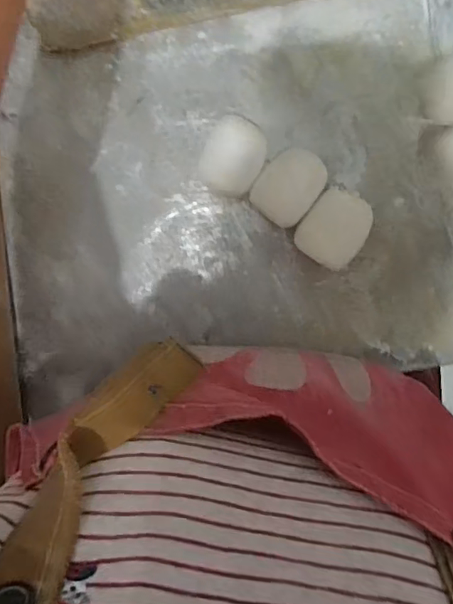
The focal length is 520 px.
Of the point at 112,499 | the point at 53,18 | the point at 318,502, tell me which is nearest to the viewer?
the point at 112,499

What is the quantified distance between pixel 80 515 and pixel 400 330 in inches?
12.72

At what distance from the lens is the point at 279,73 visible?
442 mm

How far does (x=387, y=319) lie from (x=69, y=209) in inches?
11.97

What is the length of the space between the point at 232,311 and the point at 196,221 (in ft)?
0.29

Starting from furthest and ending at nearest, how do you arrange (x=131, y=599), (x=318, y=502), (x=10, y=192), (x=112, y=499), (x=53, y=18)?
1. (x=10, y=192)
2. (x=53, y=18)
3. (x=318, y=502)
4. (x=112, y=499)
5. (x=131, y=599)

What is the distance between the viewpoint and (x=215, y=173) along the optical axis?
0.42 metres

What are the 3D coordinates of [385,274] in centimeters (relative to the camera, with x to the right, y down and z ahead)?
(14.1, -2.5, 46.3)

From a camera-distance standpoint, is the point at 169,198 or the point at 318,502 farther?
the point at 169,198

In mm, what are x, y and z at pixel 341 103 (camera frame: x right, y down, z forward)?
(101, -173, 444)

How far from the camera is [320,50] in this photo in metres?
0.44

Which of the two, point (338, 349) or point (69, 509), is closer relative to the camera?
point (69, 509)

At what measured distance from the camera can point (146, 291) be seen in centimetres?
47.8

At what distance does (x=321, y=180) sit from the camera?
423mm

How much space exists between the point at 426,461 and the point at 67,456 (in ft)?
0.68

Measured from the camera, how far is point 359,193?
1.467ft

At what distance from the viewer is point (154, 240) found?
1.546 feet

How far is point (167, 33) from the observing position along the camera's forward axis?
17.15 inches

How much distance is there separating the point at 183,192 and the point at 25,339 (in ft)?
0.67

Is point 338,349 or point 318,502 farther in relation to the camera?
point 338,349

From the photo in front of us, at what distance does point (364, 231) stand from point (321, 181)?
54mm

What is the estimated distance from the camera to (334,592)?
248 mm

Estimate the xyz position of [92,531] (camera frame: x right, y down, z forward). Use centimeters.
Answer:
(-6.1, 10.4, 24.4)
